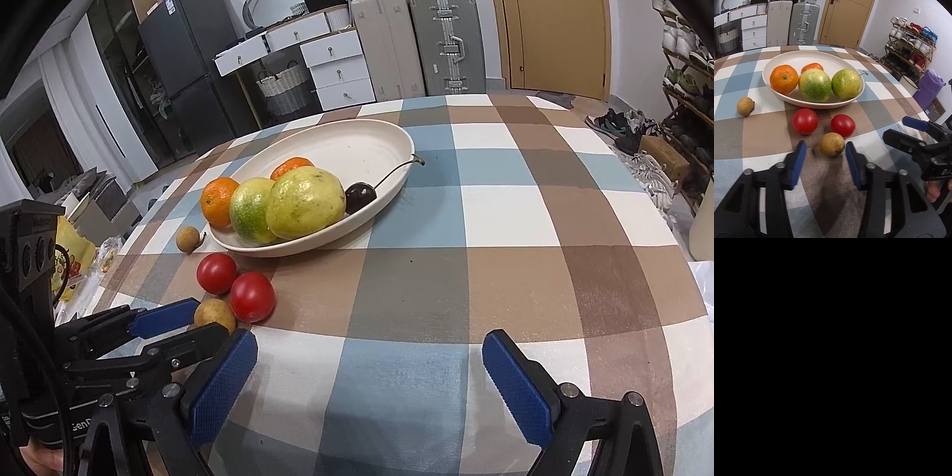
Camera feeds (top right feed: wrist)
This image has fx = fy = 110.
Guess how far the shoe rack @ (909, 47) is from the lens.
Answer: The camera sees the shoe rack @ (909, 47) at a depth of 43.2 in.
Quick one: depth of the spot at (765, 150)?
Answer: The camera sees the spot at (765, 150) at a depth of 5.0 in.
How far is the spot at (822, 28) located from the shoe rack @ (909, 47)?
Answer: In the real scene, the spot at (822, 28) and the shoe rack @ (909, 47) are separated by 81.7 in, point to point.
In three-dimensional space, how far apart are the spot at (865, 135) and the white oval plate @ (784, 60)?
Answer: The spot at (865, 135) and the white oval plate @ (784, 60) are 10.3 in apart.
how far apart the spot at (765, 150) and the spot at (880, 152)
Answer: Straight-line distance, the spot at (765, 150) to the spot at (880, 152): 7.0 in.
Estimate the camera's range to the white oval plate @ (784, 60).
Answer: The depth of the white oval plate @ (784, 60) is 9.6 in.
